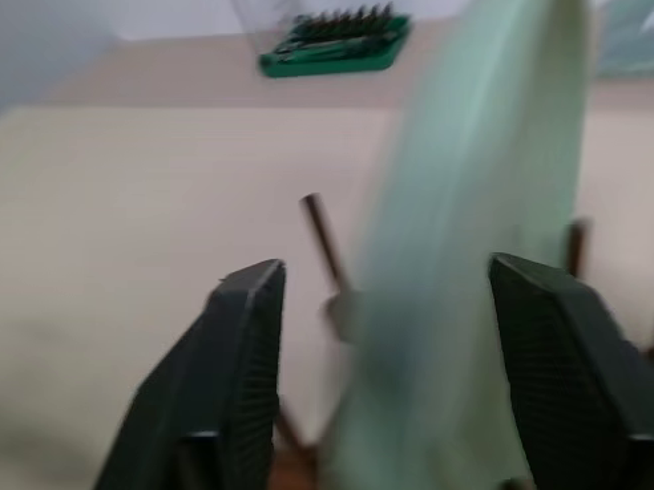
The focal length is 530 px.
Query: how far away is the point at x=326, y=20 from the camera in this shot
Result: I'd say 62.8 centimetres.
Query: Nearer to camera: the point at x=371, y=3, or the point at x=100, y=57?
Result: Looks like the point at x=371, y=3.
Query: Locate a green bit case and estimate the distance from the camera (centimetres).
Result: x=332, y=41, 59.1 centimetres
